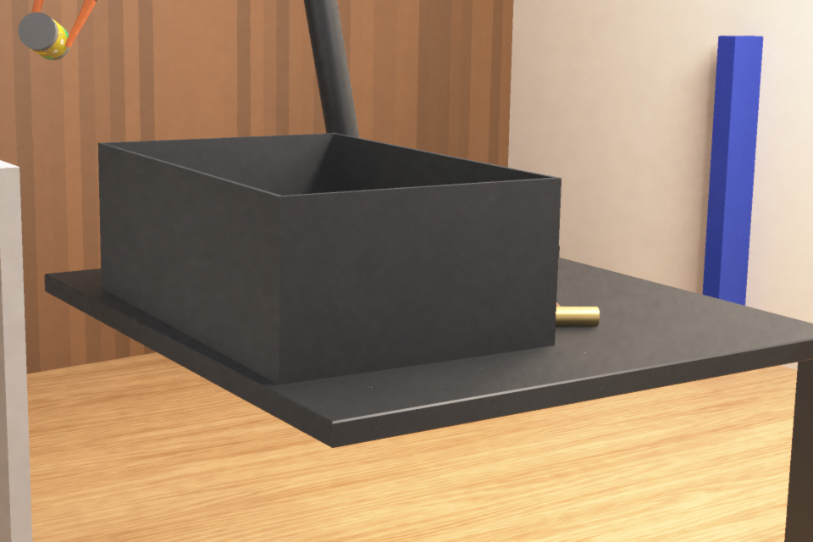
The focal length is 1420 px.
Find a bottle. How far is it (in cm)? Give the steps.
Position in the image: (43, 35)
Endpoints: (34, 51), (54, 21)
Size in the image = sqrt((54 - 34)^2 + (51 - 21)^2) = 36 px
Physical size ≈ 5.4 cm
Distance from the camera = focal length * physical size / size in the image = 1420 * 5.4 / 36 = 213.0 cm
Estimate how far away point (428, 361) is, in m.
1.74
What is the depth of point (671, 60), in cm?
495.3
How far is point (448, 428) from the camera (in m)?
3.99
